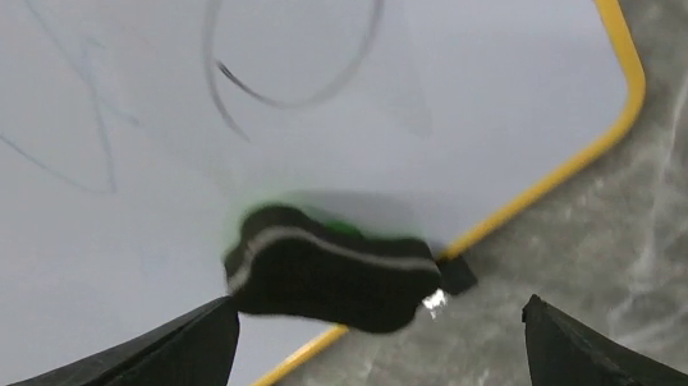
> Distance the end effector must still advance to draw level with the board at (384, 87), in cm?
I'd say 5.8 cm.
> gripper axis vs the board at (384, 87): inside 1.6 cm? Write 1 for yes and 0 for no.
0
